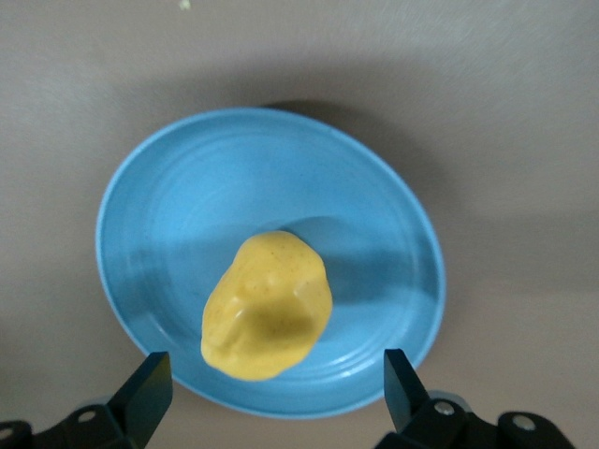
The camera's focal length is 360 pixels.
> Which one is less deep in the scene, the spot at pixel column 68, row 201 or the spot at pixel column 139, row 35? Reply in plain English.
That would be the spot at pixel column 139, row 35.
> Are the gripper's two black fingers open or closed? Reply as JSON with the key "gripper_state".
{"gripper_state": "open"}
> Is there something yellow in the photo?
Yes, there is.
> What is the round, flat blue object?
A plate
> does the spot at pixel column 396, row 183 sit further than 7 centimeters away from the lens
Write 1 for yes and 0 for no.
1
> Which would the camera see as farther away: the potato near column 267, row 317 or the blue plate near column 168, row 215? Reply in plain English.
The blue plate.
